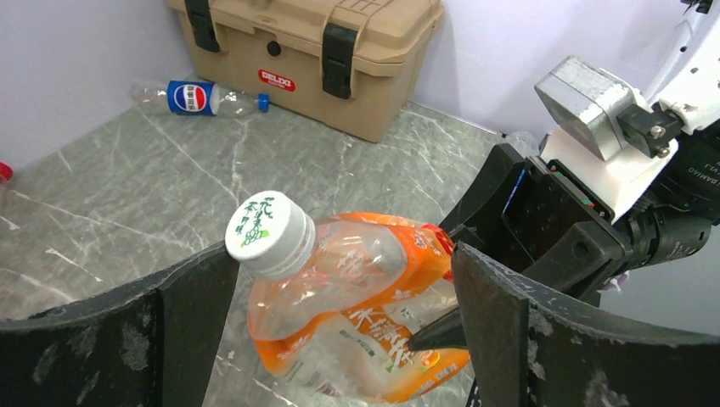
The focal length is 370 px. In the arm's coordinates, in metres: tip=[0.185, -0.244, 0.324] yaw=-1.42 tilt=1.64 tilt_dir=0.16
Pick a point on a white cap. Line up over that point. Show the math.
White cap: at (271, 226)
Where the gripper would land: (342, 267)
Offset right in the picture ≈ -0.026 m
Offset up in the picture ≈ -0.006 m, after correcting for the viewing angle (in raw pixels, the point is above the landing spot)
Picture right, in the arm's axes = (cos(yaw), sin(yaw)) = (cos(-1.42), sin(-1.42)) = (0.150, -0.989)
Picture up, in the arm's axes = (-sin(yaw), cos(yaw)) = (0.989, 0.150)
Move = offset right * picture right + offset up * picture up = -0.026 * (0.150, -0.989) + (-0.006) * (0.989, 0.150) = (-0.010, 0.025) m
Goal = tip + move = (0.185, -0.244) + (-0.010, 0.025) = (0.175, -0.219) m
Length of the move = sqrt((-0.010)^2 + 0.025^2) = 0.027 m
Lined up before the move (within 0.02 m)? 0.027 >= 0.02, so no
